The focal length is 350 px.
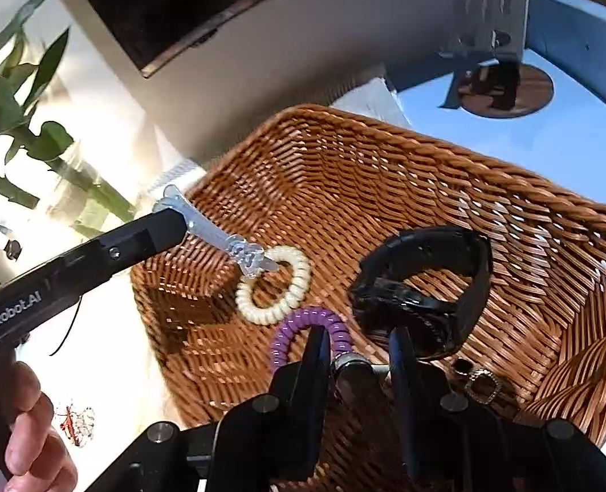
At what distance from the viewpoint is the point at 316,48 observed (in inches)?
13.47

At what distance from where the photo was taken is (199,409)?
0.155 m

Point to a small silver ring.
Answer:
(353, 359)

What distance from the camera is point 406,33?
0.326 metres

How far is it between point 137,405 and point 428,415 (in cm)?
28.8

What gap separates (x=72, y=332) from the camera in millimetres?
426

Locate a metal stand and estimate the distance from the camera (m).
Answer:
[493, 17], 0.201 m

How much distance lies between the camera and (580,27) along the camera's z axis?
0.179m

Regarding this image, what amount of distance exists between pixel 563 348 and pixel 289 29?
37.3cm

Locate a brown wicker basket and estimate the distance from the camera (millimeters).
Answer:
(561, 234), 121 millimeters

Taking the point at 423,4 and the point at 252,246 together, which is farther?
the point at 423,4

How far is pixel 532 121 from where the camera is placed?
225mm

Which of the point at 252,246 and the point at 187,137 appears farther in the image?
the point at 187,137

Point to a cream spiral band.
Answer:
(273,288)

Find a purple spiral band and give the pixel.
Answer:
(312, 316)

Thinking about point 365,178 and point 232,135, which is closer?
point 365,178

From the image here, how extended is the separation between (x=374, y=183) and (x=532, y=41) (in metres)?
0.268

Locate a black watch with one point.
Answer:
(424,291)

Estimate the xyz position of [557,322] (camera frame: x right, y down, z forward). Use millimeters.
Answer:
(120, 38, 133)

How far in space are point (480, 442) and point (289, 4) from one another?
15.24 inches

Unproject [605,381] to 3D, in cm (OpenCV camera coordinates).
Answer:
(9.2, 4.3, 7.2)

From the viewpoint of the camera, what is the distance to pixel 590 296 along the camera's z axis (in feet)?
0.366

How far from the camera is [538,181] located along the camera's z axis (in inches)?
5.05
